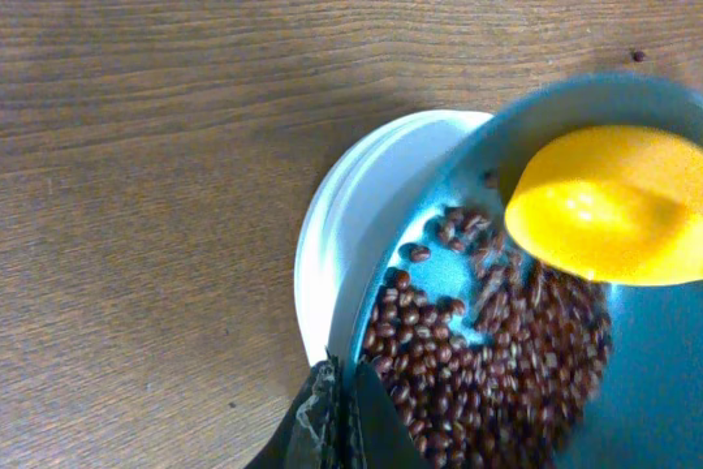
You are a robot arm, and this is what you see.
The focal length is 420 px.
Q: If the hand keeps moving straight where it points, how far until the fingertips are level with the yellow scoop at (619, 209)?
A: about 52mm
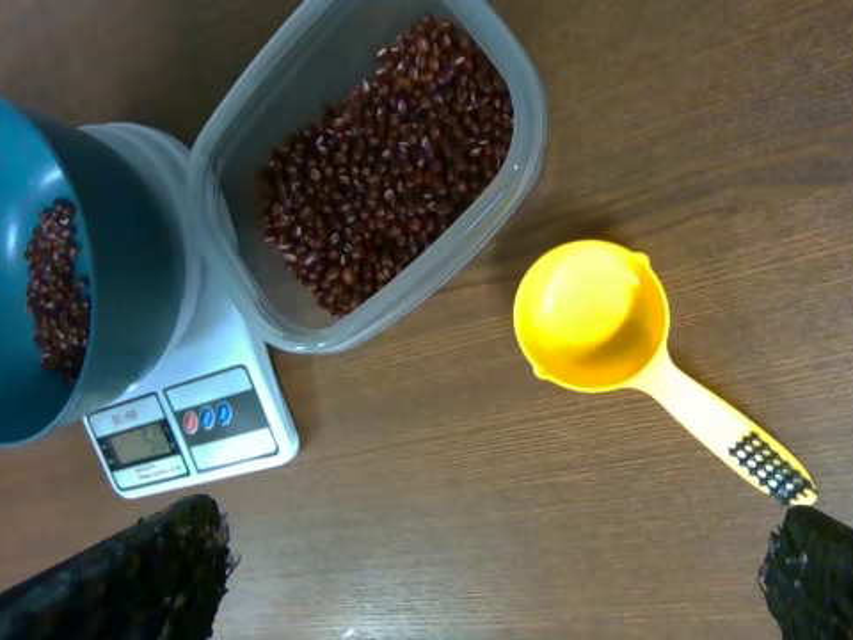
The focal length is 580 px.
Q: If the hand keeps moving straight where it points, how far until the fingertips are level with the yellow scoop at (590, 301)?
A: about 163mm
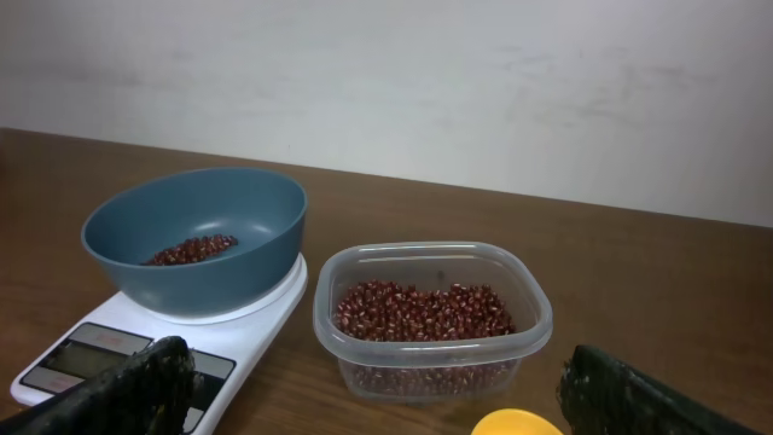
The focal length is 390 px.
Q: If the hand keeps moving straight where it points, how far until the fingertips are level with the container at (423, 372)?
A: about 114mm
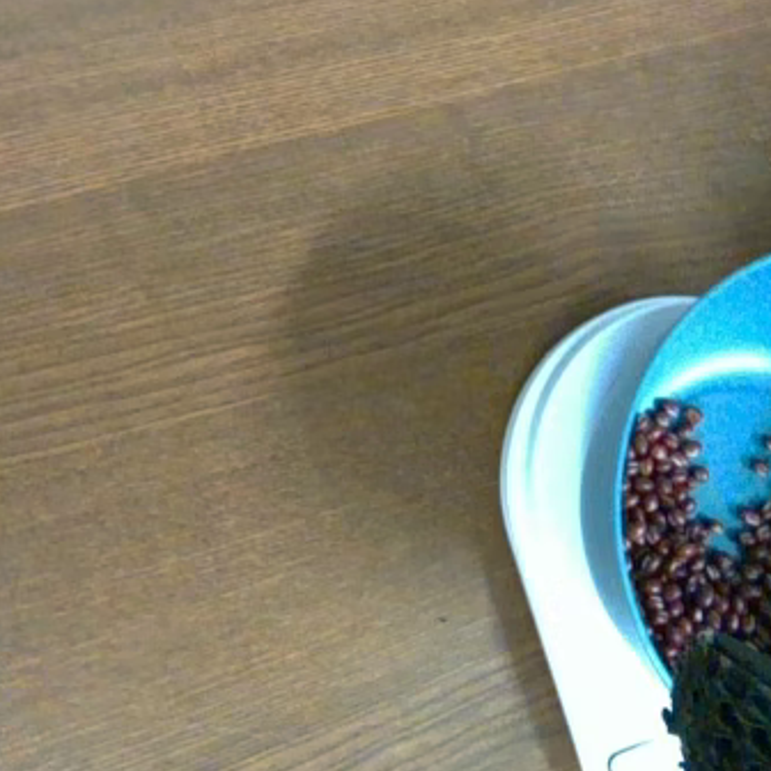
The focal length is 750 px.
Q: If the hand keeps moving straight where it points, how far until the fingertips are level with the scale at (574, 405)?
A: about 183mm
